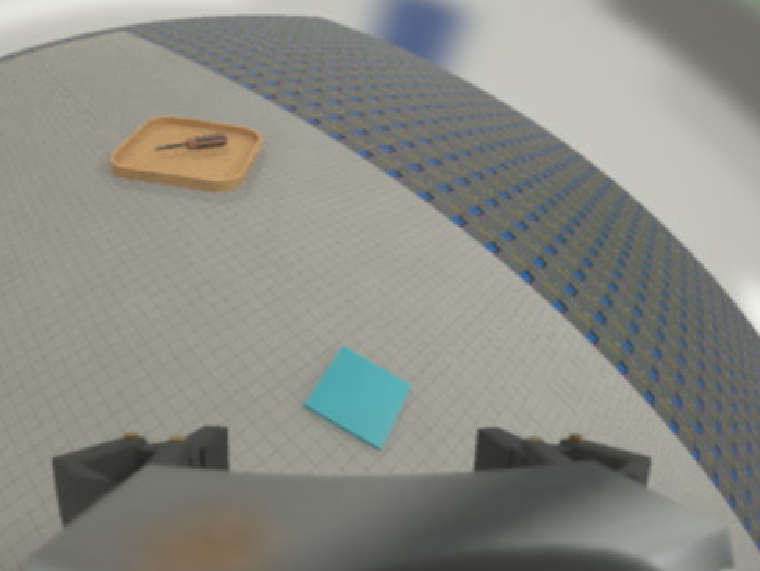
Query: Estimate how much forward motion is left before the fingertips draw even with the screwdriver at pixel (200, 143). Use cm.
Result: Roughly 24.2 centimetres ahead of the tips.
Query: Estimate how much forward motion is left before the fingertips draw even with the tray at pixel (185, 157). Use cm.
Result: Roughly 23.6 centimetres ahead of the tips.
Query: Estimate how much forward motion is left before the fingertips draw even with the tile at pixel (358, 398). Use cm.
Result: Roughly 11.5 centimetres ahead of the tips.
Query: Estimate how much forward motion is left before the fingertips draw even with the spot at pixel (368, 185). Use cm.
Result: Roughly 27.8 centimetres ahead of the tips.
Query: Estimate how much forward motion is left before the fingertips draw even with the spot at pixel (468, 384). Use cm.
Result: Roughly 14.6 centimetres ahead of the tips.
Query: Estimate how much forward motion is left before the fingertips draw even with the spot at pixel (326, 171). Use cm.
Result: Roughly 27.7 centimetres ahead of the tips.
